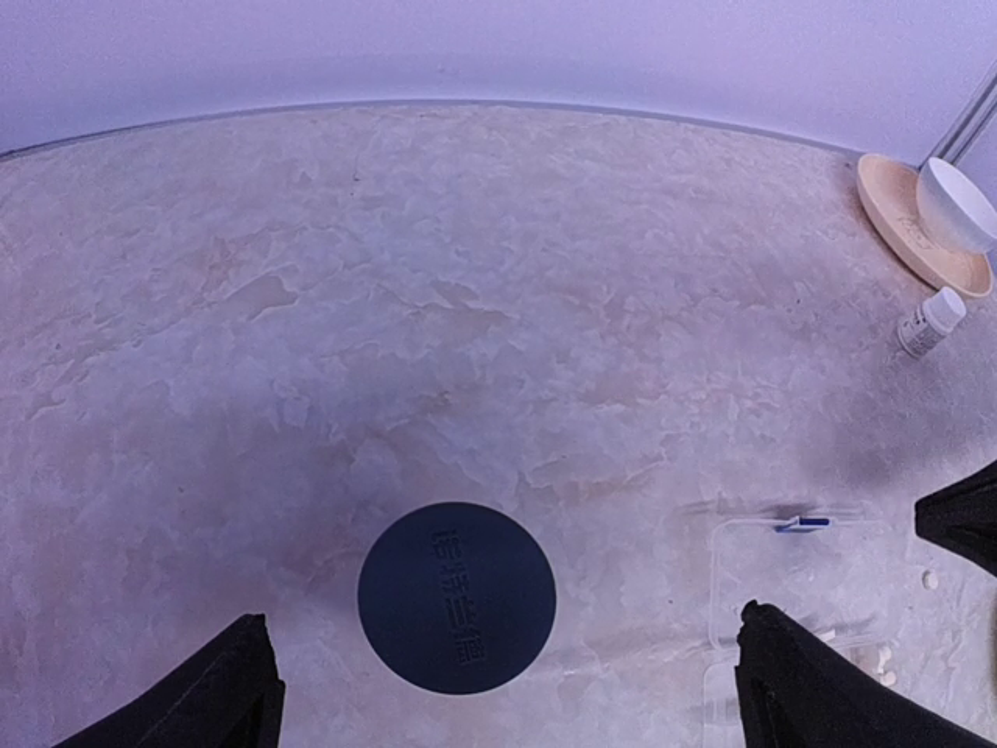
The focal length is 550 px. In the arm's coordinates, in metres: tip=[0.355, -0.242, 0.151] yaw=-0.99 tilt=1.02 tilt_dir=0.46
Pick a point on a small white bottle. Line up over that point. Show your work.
Small white bottle: pixel (940, 312)
Going straight down, the gripper lands at: (479, 655)
Offset right in the image ≈ 0.360 m
Offset up in the image ≈ 0.200 m
Image right, in the arm's axes = (cos(yaw), sin(yaw)) = (cos(-0.99), sin(-0.99)) = (0.549, -0.836)
Image up, in the arm's axes = (-sin(yaw), cos(yaw)) = (0.836, 0.549)
Move = offset right · image right + offset up · image up = 0.360 · (0.549, -0.836) + 0.200 · (0.836, 0.549) = (0.365, -0.191) m
New position = tip + move = (0.355, -0.242) + (0.365, -0.191) = (0.720, -0.433) m
Distance to move = √(0.365² + (-0.191)²) = 0.412 m
Lined up before the move (within 0.02 m)? 0.412 ≥ 0.02, so no
